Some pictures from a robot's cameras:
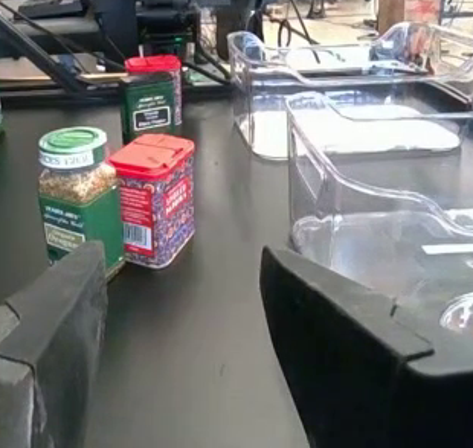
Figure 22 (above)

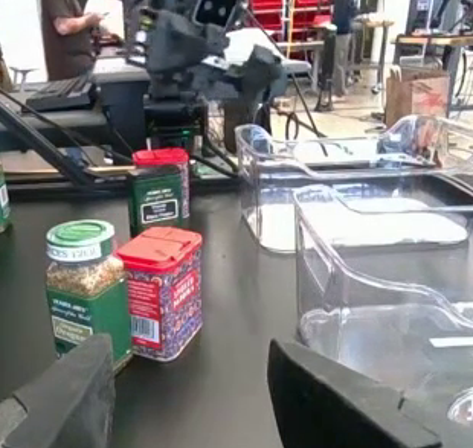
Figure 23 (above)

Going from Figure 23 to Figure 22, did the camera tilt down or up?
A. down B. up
A.
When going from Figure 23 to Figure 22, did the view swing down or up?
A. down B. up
A.
